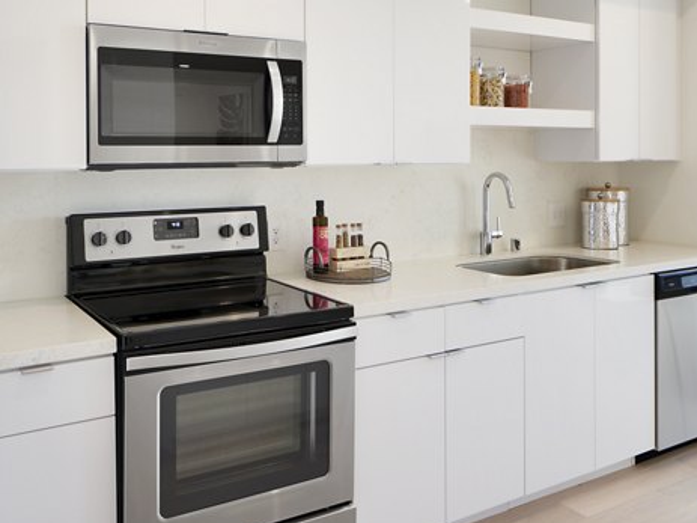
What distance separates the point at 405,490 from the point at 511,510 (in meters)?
0.65

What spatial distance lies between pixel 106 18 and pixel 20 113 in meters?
0.36

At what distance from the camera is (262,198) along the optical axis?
2861 mm

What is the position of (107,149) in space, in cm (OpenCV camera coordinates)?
(-69, -32, 216)

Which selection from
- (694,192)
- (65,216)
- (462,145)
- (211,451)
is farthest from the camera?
(694,192)

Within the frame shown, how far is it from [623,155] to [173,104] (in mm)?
2229

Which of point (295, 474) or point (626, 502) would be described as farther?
point (626, 502)

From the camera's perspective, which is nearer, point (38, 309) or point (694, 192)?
point (38, 309)

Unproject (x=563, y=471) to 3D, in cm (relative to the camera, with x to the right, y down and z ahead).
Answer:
(84, 81, 299)

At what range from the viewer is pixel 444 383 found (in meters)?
2.58

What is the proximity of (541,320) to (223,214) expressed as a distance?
4.04ft

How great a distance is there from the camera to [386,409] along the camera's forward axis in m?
2.45

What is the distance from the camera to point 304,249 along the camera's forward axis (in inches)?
117

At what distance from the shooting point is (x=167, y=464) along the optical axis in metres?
2.00

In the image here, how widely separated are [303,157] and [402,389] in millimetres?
824

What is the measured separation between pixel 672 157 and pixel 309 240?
77.3 inches

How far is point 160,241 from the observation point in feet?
8.35

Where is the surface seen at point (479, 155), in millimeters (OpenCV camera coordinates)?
(600, -483, 3495)

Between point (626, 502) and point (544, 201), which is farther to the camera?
point (544, 201)

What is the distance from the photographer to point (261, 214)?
108 inches

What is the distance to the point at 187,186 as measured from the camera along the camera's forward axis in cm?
270

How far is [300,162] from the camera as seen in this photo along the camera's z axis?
251cm

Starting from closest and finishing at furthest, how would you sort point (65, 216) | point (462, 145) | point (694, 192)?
point (65, 216), point (462, 145), point (694, 192)
